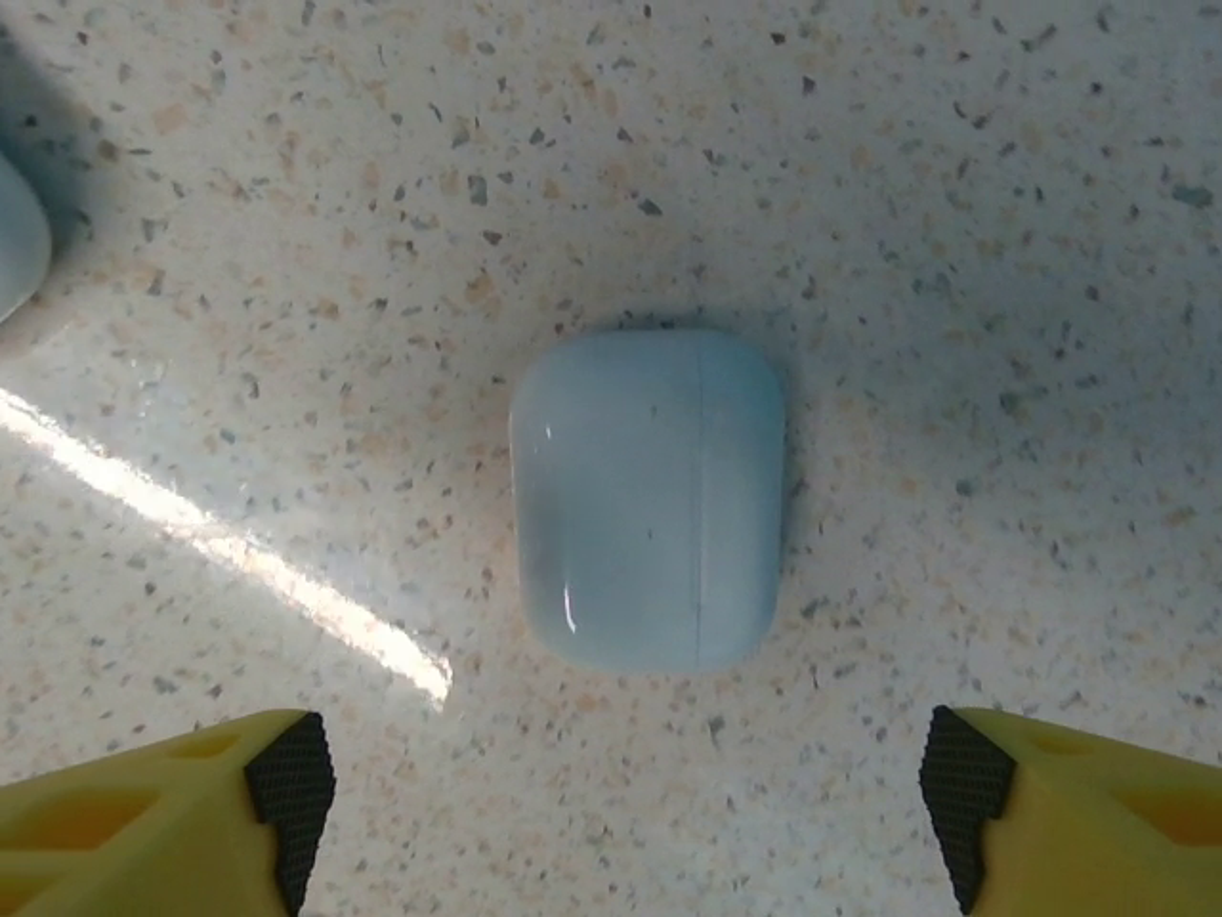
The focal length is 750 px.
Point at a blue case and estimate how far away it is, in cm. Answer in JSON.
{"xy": [648, 499], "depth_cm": 11.7}
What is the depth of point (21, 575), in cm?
13.9
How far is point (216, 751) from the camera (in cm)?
7.7
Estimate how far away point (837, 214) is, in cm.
12.5
